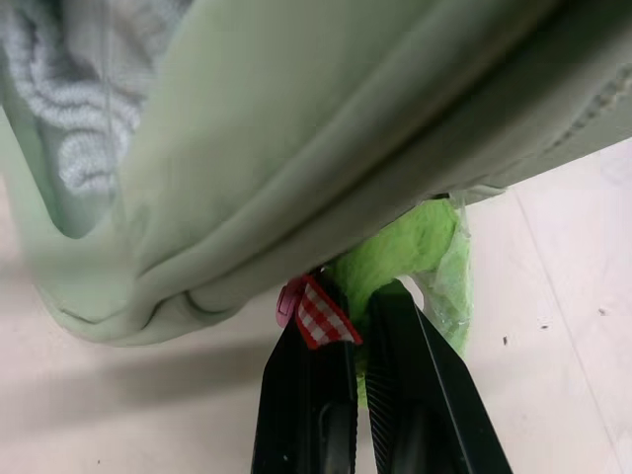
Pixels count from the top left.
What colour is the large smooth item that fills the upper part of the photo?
Pale green

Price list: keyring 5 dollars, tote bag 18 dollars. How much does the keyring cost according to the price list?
The keyring costs 5 dollars.

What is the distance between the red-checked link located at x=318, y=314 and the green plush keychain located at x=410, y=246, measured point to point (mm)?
25

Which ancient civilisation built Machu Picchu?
The Inca

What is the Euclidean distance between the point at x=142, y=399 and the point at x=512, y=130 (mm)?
116

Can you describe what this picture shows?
A close-up from a gripper shows its dark jaws at a bright green soft item and a bit of red-and-white checked fabric, beside a pale green bag-like object on a light surface.

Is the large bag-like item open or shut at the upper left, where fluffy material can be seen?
Open

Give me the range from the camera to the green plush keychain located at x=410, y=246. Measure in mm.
80

